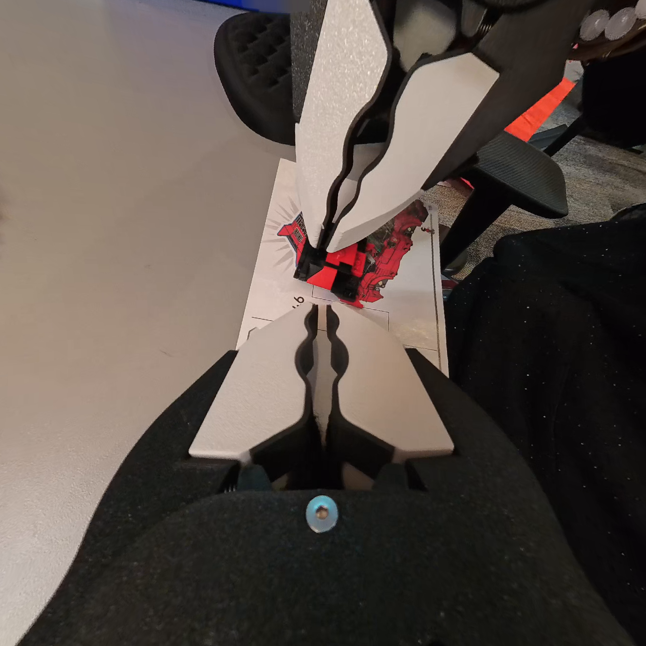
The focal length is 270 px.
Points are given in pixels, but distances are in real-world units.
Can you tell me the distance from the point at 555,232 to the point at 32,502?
46.9 centimetres

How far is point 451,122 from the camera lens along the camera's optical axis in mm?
101

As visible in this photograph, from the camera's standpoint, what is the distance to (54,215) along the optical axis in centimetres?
14.5

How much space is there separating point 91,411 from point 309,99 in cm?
16.0

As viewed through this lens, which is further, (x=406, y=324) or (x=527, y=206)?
(x=527, y=206)

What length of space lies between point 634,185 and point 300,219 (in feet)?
8.44

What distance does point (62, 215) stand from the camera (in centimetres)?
14.6

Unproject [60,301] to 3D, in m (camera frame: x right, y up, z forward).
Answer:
(-0.127, 0.011, 0.132)

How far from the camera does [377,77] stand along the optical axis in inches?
3.90

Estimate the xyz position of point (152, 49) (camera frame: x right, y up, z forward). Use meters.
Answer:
(-0.126, 0.203, 0.203)

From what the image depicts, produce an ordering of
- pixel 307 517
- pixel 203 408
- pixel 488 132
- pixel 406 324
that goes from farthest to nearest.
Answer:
pixel 406 324
pixel 488 132
pixel 203 408
pixel 307 517

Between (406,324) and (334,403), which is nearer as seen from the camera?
(334,403)

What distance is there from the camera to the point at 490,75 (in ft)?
0.30

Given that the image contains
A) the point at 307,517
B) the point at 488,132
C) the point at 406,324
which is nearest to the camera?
the point at 307,517

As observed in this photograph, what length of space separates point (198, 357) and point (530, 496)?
13.5cm

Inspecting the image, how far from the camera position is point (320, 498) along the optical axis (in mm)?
52

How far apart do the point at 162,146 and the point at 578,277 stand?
13.29 inches

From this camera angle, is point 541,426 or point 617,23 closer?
point 617,23

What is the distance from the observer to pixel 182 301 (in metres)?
0.15

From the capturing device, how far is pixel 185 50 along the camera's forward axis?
0.21 meters

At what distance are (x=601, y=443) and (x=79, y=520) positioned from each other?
26.5 cm

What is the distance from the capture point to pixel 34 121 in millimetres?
161

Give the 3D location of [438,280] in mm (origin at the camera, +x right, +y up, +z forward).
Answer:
(81, 30, 192)
